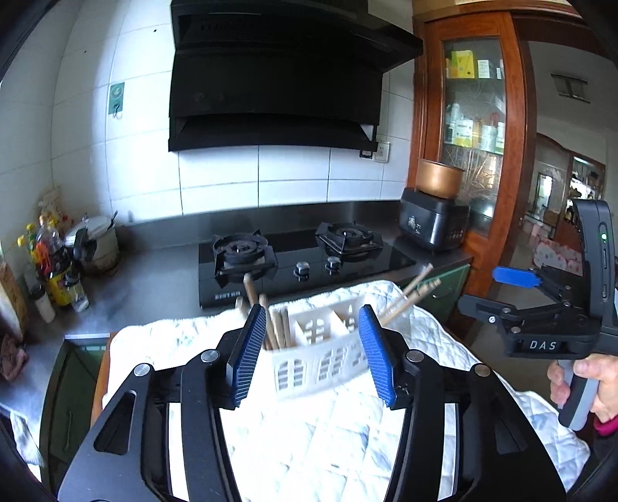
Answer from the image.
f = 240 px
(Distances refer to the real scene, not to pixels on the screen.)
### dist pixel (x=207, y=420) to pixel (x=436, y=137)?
137.4cm

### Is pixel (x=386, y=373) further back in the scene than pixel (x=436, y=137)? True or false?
false

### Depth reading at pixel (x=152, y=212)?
80.4cm

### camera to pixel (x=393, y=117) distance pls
106.6cm

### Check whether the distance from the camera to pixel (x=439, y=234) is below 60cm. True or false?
false

